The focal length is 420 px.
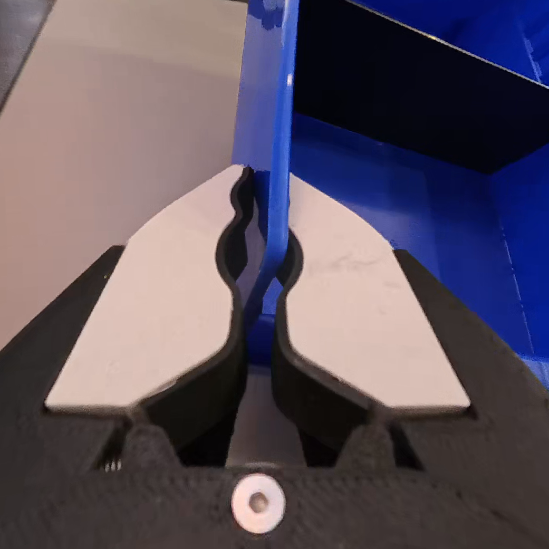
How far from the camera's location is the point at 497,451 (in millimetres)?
63

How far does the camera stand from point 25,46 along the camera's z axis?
0.307m

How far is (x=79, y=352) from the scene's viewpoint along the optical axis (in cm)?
7.3

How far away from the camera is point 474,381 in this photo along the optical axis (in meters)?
0.071

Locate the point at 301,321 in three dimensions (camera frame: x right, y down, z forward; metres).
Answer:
(0.005, 0.007, 0.079)

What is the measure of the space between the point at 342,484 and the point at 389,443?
0.011 m

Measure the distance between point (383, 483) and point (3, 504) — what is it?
46 millimetres

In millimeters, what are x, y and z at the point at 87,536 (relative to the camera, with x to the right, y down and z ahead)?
(-21, 28, 51)

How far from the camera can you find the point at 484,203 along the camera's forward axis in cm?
27.6

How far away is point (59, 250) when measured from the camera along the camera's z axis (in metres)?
0.243

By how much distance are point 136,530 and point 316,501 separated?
0.020 metres

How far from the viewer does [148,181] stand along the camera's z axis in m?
0.282

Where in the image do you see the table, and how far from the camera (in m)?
[84, 85], 0.305 m

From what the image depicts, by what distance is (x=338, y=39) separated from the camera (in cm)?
19.0

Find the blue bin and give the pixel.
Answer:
(441, 9)

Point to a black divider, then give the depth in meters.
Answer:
(430, 85), 0.215 meters
